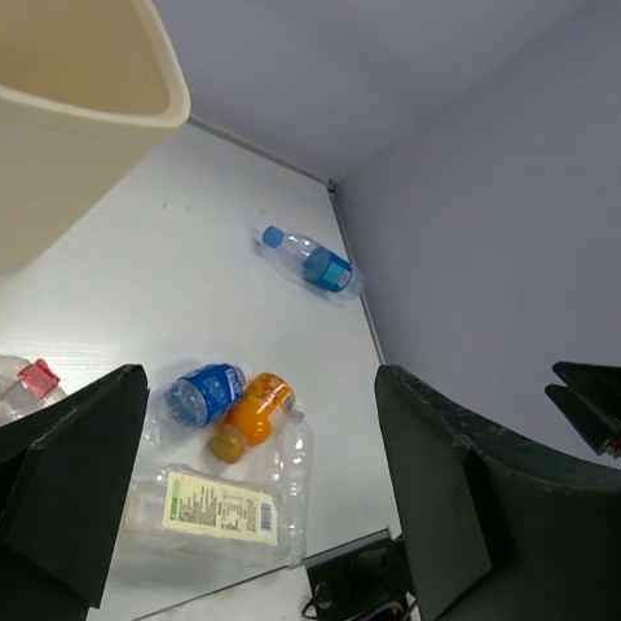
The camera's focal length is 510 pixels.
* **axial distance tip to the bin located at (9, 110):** 8 in.
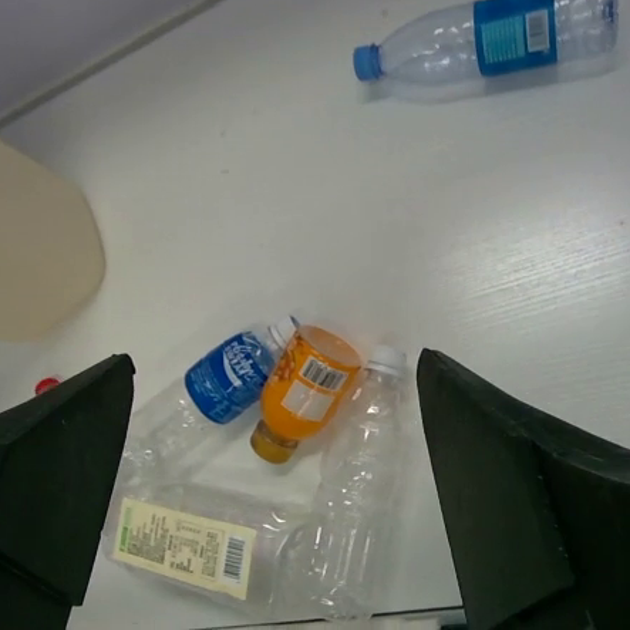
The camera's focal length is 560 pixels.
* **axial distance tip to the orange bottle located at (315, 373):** 6 in.
